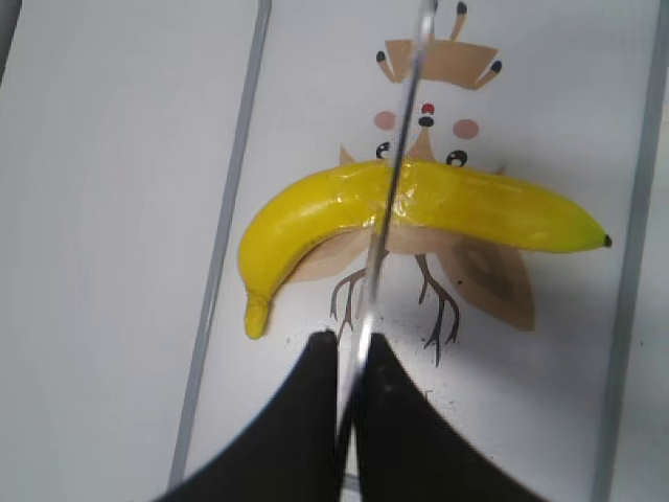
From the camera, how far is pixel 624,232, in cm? Roughly 25.6 centimeters.
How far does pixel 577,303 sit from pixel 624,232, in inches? Roughly 1.7 inches.
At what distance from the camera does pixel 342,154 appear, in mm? Roughly 292 millimeters.
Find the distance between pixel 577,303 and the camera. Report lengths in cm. Roughly 25.7 centimeters.
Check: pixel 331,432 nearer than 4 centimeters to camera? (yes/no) No.
